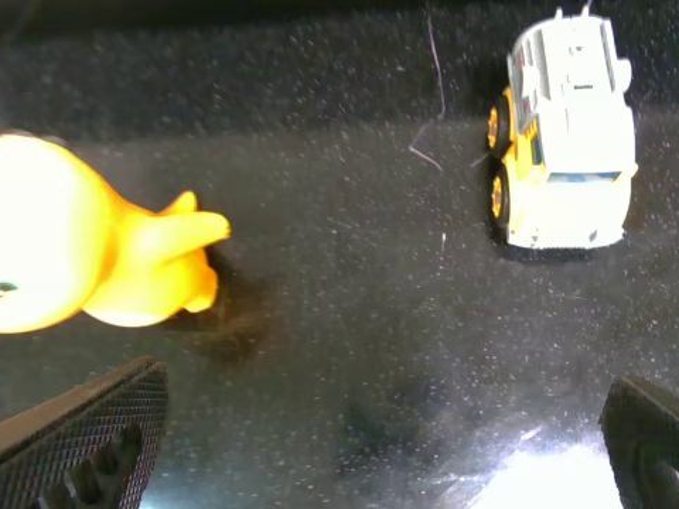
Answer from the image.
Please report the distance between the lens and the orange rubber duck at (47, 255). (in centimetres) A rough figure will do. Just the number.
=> 16
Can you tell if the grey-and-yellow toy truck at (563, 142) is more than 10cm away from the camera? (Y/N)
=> Y
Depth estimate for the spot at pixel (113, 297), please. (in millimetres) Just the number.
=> 192
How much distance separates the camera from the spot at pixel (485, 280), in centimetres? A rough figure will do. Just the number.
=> 25
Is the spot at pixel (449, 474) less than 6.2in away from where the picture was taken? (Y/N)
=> N
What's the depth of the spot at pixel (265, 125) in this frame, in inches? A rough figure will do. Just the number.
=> 12
